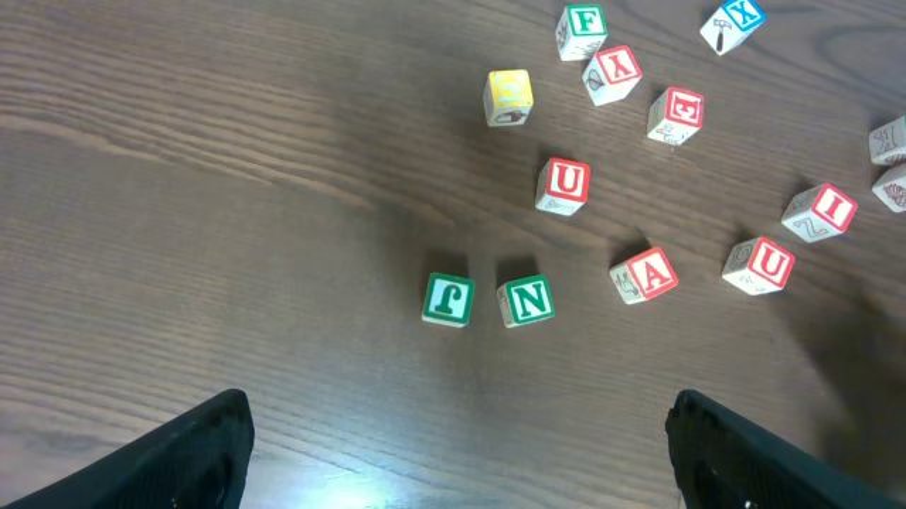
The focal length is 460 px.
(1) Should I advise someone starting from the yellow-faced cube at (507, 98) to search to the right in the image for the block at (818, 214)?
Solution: yes
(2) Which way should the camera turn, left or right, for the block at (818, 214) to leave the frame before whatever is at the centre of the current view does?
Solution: left
